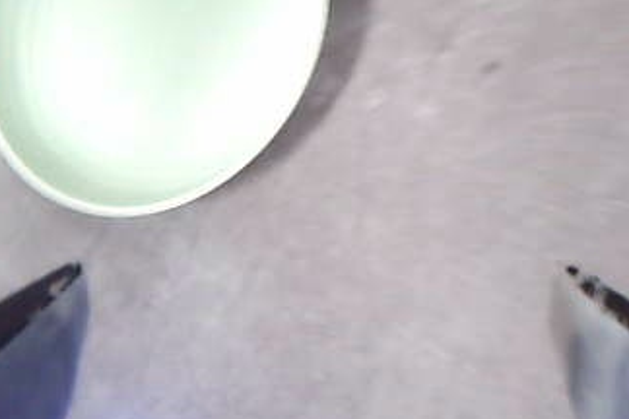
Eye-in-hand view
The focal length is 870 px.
how far is the green plate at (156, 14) off the gripper centerline, left or right?

9.2 cm to the left

What forward advance puts the fingertips level with the green plate?

32.4 cm

